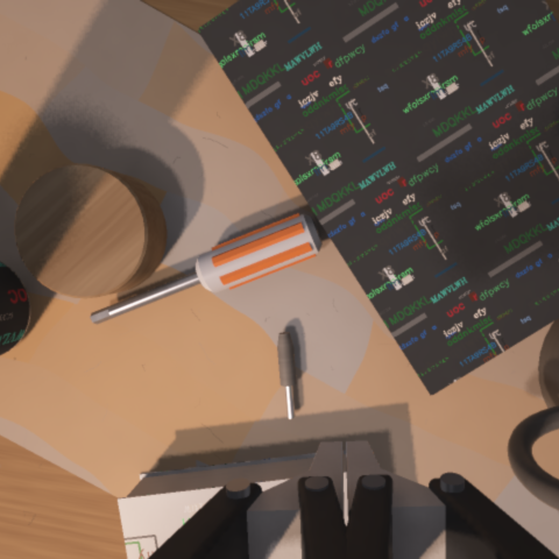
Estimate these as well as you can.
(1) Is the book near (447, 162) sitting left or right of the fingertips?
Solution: right
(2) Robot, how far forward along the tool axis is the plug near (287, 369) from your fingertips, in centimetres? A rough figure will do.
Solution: 12
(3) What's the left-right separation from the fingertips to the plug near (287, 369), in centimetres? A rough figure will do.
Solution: 3 to the left
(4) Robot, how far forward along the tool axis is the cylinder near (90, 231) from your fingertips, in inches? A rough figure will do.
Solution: 4
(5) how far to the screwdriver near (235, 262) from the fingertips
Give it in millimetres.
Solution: 125
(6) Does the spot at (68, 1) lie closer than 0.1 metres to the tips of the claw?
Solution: No.
